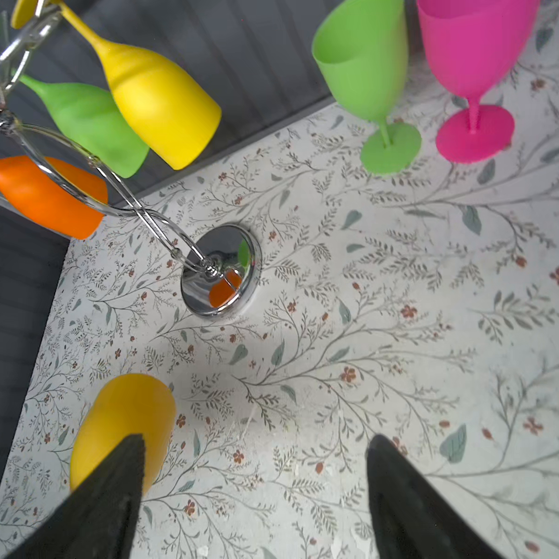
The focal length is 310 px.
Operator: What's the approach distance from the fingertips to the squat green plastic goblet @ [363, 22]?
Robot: about 0.329 m
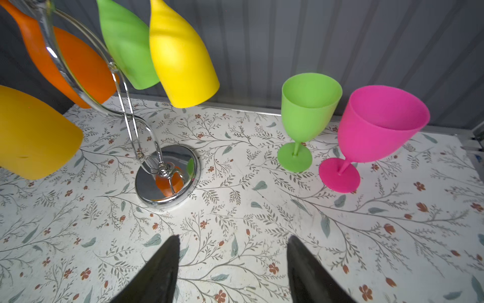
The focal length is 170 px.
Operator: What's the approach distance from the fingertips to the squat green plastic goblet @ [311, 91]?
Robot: about 0.239 m
